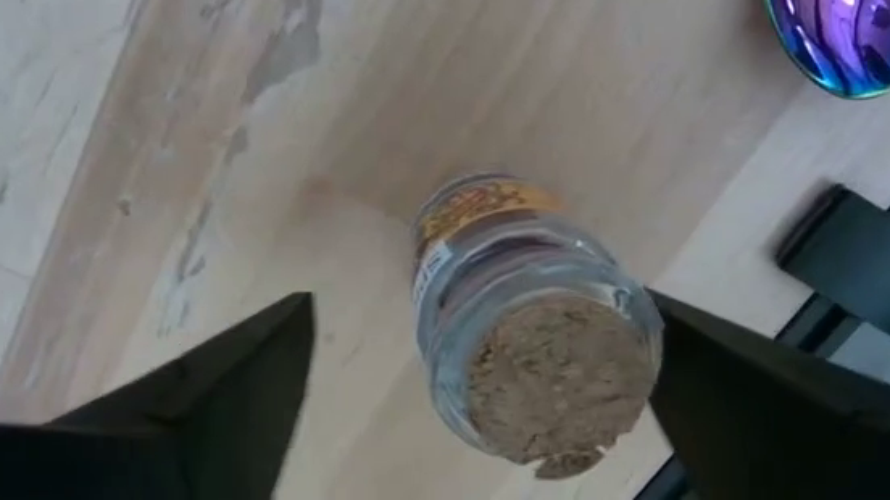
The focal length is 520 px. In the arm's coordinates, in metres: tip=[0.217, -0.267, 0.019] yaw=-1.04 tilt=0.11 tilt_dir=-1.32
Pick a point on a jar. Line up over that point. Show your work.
Jar: pixel (503, 252)
Going straight down, the gripper lands at: (465, 305)
Error right in the image ≈ 0.006 m
Error up in the image ≈ 0.015 m
Image right, in the arm's axes = (cos(yaw), sin(yaw)) = (cos(-1.04), sin(-1.04)) = (0.506, -0.862)
Image up, in the arm's axes = (-sin(yaw), cos(yaw)) = (0.862, 0.506)
Move = error right × image right + error up × image up = 0.006 × (0.506, -0.862) + 0.015 × (0.862, 0.506) = (0.016, 0.002) m
Goal = tip + move = (0.217, -0.267) + (0.016, 0.002) = (0.233, -0.265) m
Length of the move = √(0.016² + 0.002²) = 0.016 m
Lined up before the move (within 0.02 m)? 0.016 < 0.02, so yes
